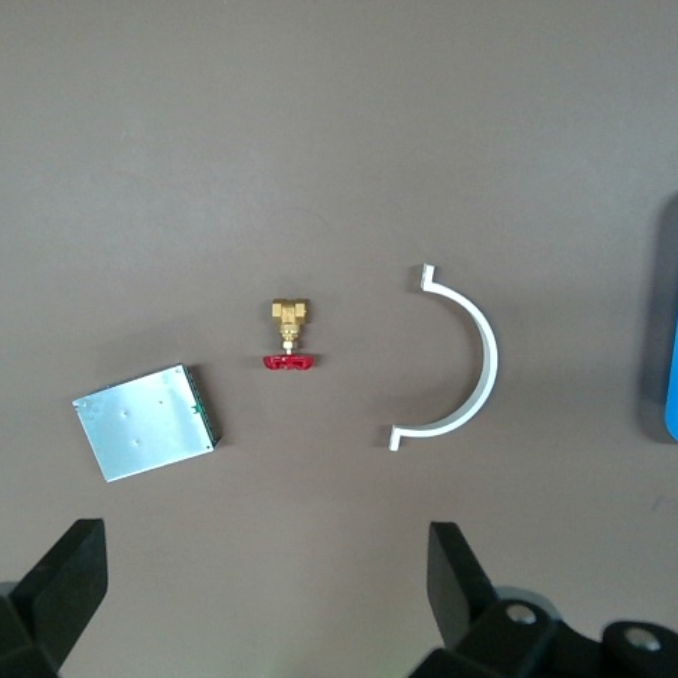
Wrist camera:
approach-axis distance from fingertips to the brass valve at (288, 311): 40.7 cm
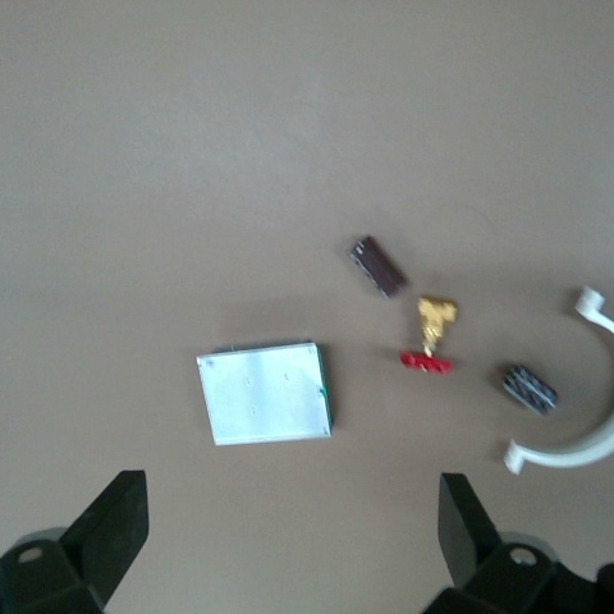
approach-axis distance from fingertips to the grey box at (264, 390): 34.9 cm
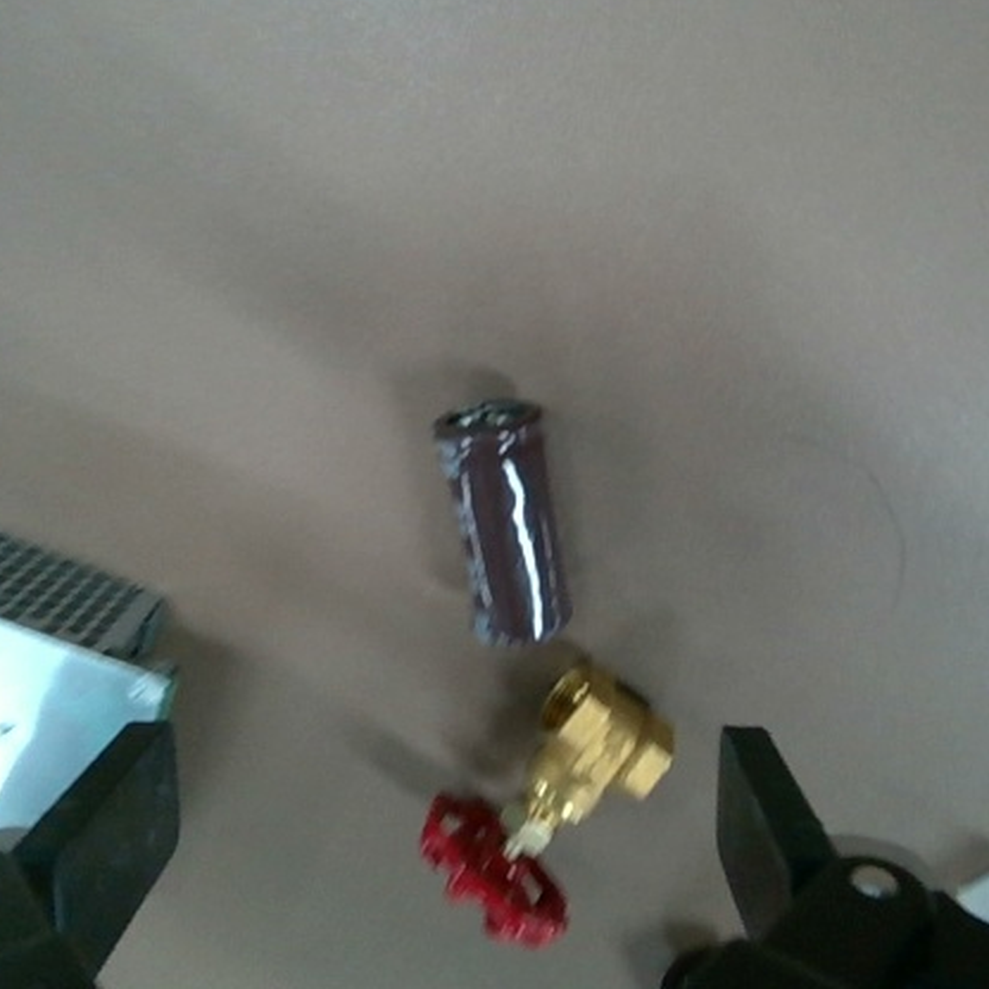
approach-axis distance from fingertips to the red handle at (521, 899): 8.8 cm
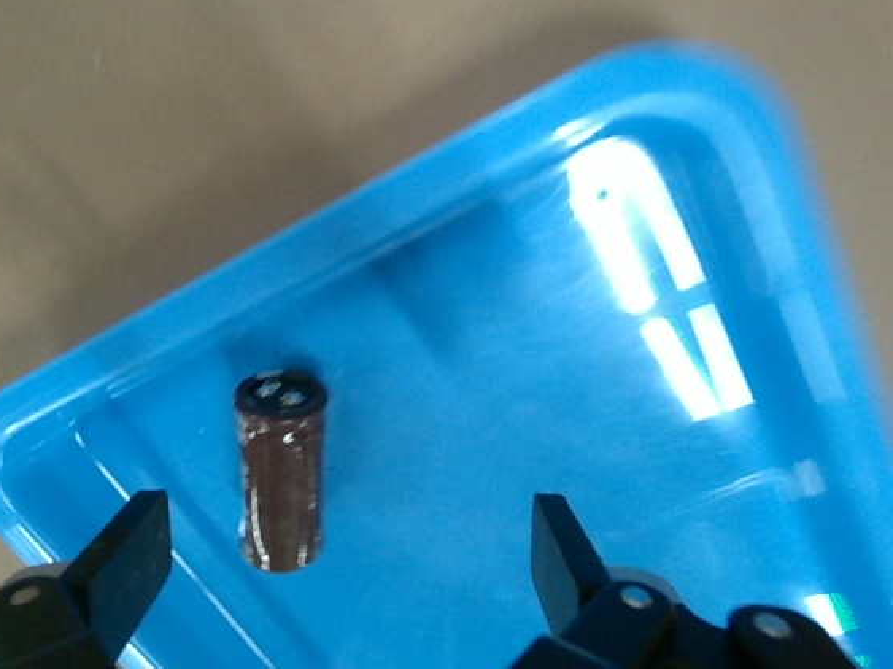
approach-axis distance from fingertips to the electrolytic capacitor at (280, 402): 2.5 cm
